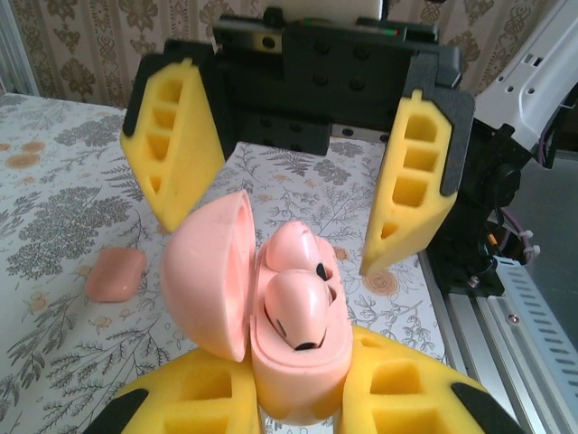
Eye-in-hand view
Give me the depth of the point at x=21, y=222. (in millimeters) About 385 mm
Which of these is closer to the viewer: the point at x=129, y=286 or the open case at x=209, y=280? The open case at x=209, y=280
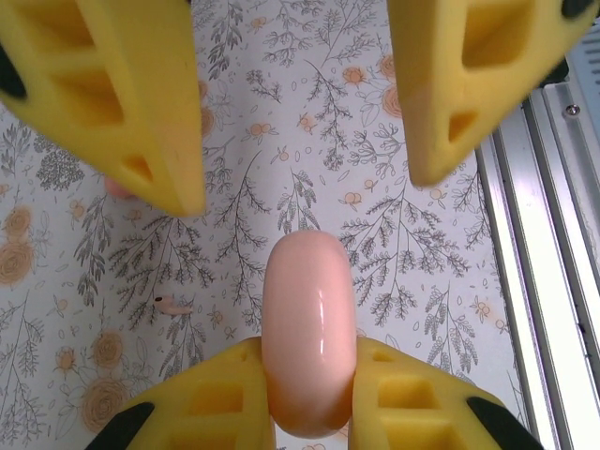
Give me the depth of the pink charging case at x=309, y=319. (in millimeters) About 71 mm
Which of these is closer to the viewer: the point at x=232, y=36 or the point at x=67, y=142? The point at x=67, y=142
